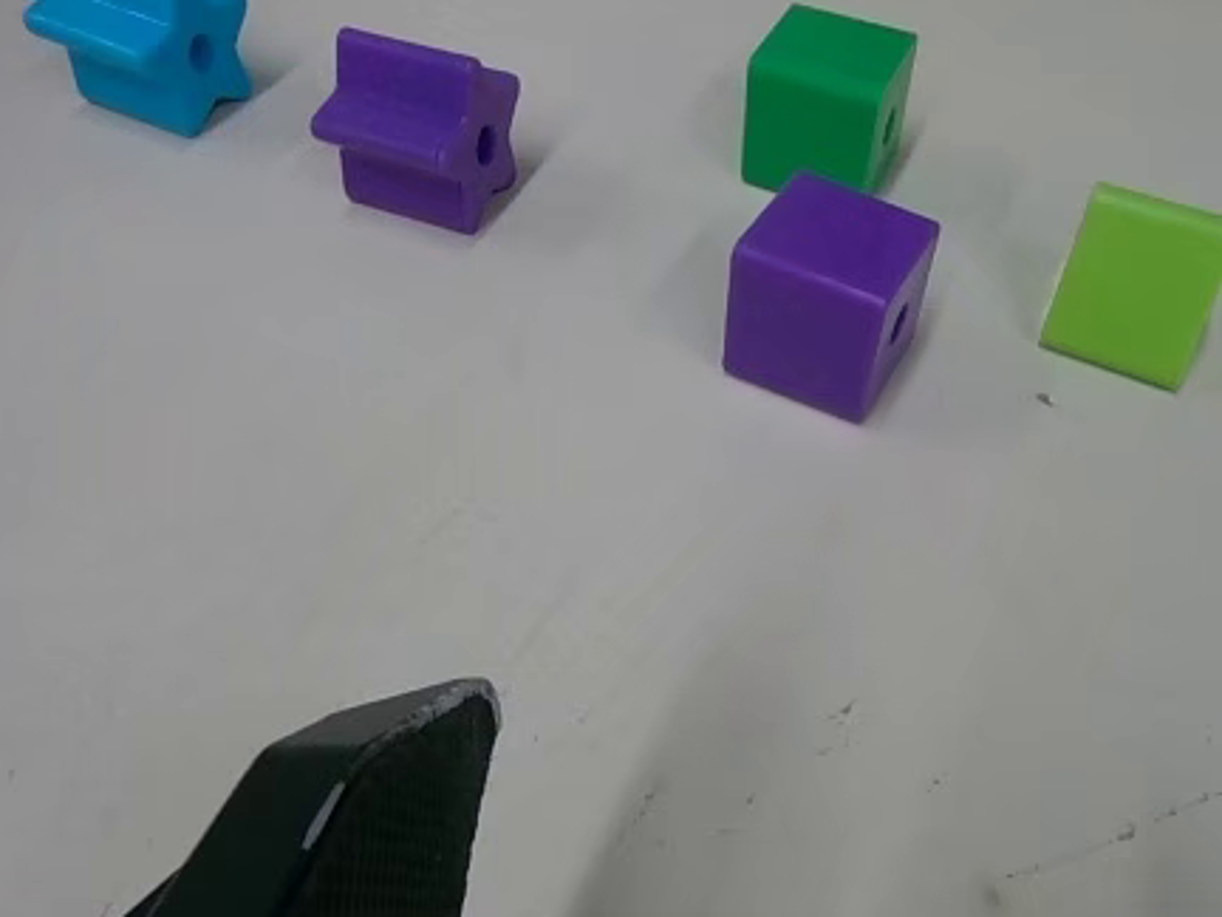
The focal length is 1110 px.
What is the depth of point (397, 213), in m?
0.228
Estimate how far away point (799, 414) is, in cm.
20.0
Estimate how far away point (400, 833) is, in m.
0.078
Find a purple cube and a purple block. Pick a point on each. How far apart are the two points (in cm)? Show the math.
Purple cube: at (830, 267), depth ≈ 18.4 cm
Purple block: at (414, 117), depth ≈ 21.3 cm
Difference across the image ≈ 8.8 cm
Depth difference = 21.3 - 18.4 = 2.9 cm
Total distance = sqrt(difference across the image^2 + depth difference^2) = sqrt(8.8^2 + 2.9^2) = 9.3 cm
